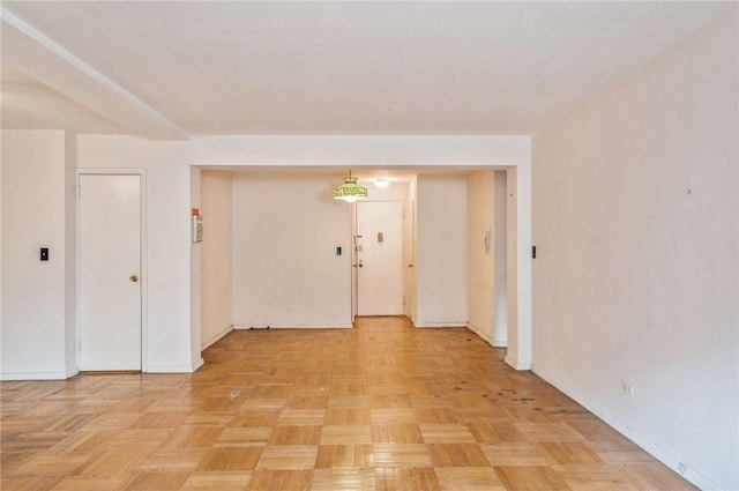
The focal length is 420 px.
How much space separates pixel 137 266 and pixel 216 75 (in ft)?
8.24

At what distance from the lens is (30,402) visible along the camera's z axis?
11.7 ft

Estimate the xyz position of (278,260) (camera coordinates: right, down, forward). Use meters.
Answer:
(-1.42, 0.23, 6.56)

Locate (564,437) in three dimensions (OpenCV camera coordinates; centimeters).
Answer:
(134, 132, 288)

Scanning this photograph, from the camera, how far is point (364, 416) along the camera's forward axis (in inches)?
127

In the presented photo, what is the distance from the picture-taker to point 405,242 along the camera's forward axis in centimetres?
743

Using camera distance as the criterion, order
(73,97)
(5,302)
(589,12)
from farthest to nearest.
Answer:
(5,302) > (73,97) > (589,12)

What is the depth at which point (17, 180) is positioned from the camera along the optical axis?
4145 millimetres

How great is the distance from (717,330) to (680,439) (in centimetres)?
71

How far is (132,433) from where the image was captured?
299cm

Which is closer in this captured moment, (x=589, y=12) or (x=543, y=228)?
(x=589, y=12)

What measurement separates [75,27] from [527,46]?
2446 mm

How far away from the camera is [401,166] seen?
448cm

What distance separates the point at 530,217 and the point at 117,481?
4.09m

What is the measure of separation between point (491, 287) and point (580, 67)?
3.33 m

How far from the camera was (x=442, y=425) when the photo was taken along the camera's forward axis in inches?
121

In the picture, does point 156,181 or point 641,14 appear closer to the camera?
point 641,14

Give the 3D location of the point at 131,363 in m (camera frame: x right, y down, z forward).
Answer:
(-2.51, 1.24, 4.41)

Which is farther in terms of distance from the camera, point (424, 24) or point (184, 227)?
point (184, 227)

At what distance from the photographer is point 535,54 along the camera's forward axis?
8.24 ft

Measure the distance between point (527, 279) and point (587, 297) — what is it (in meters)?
1.08

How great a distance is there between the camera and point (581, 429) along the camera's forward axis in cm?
300

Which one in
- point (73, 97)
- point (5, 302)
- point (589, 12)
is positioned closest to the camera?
point (589, 12)
